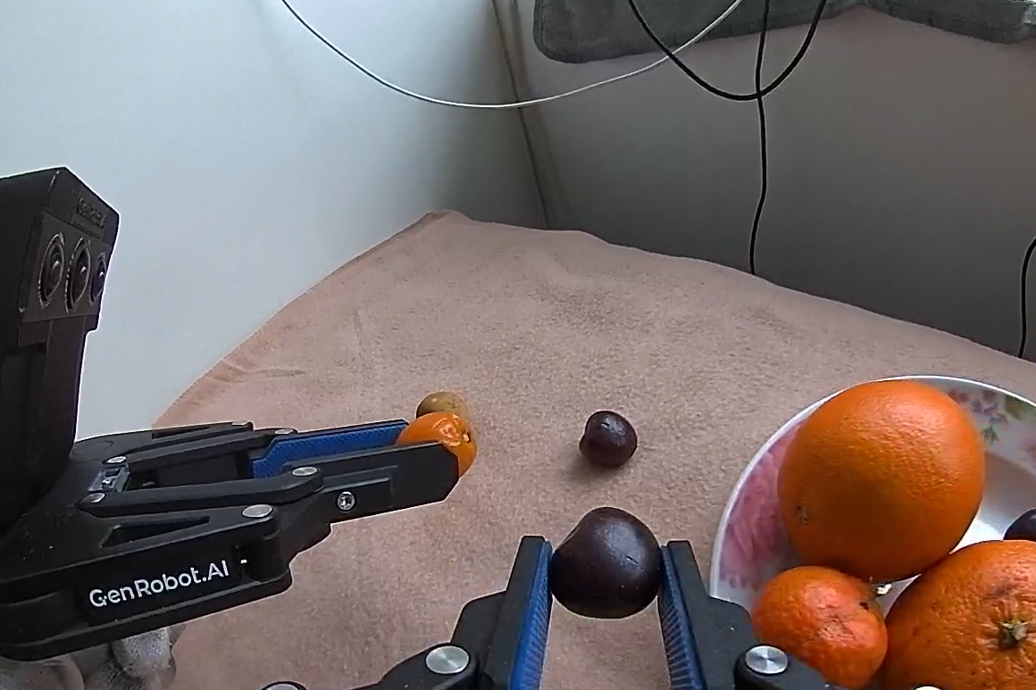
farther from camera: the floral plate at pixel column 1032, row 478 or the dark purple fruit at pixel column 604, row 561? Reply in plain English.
For the floral plate at pixel column 1032, row 478 versus the dark purple fruit at pixel column 604, row 561, the deeper object is the floral plate.
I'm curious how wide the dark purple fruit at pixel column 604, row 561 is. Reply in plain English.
Width-wise, the dark purple fruit at pixel column 604, row 561 comes in at 2.3 centimetres.
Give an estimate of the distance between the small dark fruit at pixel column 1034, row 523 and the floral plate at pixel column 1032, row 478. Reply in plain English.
In the real scene, the small dark fruit at pixel column 1034, row 523 and the floral plate at pixel column 1032, row 478 are separated by 3.0 centimetres, point to point.
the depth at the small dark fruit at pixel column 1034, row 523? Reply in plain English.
The small dark fruit at pixel column 1034, row 523 appears at a camera distance of 15.1 centimetres.
